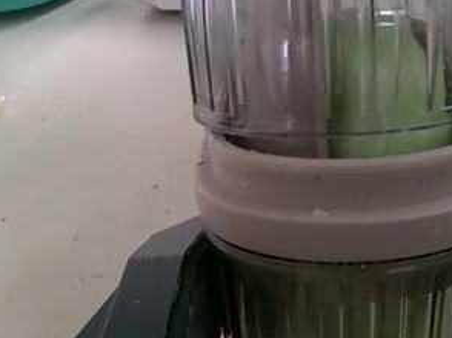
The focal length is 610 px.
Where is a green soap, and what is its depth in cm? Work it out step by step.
Pixel: (398, 120)
Opposite edges: (393, 20), (393, 154)
Size in the image = 154 − 20 = 134 px
Actual size ≈ 1.5 cm
Depth = focal length × actual size ÷ size in the image = 610 × 1.5 ÷ 134 = 6.8 cm
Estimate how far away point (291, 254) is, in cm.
7.1
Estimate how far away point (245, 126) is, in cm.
7.2
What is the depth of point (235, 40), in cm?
7.1
